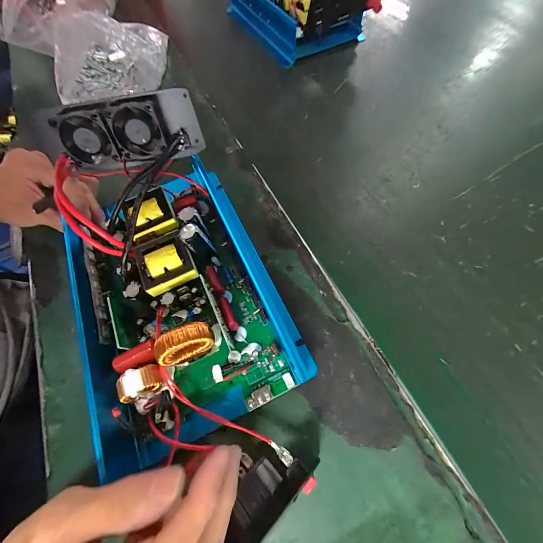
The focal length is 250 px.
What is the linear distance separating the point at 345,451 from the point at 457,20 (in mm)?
1206

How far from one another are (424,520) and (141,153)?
1.189 ft

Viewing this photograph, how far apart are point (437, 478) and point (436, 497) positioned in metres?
0.01

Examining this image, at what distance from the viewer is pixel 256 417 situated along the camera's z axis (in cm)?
20.7

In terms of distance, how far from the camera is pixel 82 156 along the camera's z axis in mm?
218

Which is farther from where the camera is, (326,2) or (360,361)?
(326,2)

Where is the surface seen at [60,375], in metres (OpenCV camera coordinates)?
(-0.193, 0.095, 0.233)

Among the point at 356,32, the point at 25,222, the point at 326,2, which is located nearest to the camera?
the point at 25,222

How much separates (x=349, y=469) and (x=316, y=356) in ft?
0.27

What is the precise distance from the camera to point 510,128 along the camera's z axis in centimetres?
75.3

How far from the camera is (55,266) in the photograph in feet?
0.92

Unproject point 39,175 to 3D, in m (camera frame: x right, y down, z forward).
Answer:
(-0.227, -0.094, 0.248)

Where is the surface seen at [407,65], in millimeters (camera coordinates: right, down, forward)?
(267, -404, 498)

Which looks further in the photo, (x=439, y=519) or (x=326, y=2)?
(x=326, y=2)

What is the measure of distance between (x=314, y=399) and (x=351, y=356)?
0.05 m

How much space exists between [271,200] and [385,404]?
0.23 metres

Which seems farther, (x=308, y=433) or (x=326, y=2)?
(x=326, y=2)

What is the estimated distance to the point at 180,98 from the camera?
21.5 cm

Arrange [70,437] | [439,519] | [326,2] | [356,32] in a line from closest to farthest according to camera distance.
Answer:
[439,519] < [70,437] < [326,2] < [356,32]

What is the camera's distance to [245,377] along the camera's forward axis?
0.20m

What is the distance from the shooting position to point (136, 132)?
8.54 inches

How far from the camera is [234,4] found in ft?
1.62

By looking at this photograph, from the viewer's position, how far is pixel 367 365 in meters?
0.22
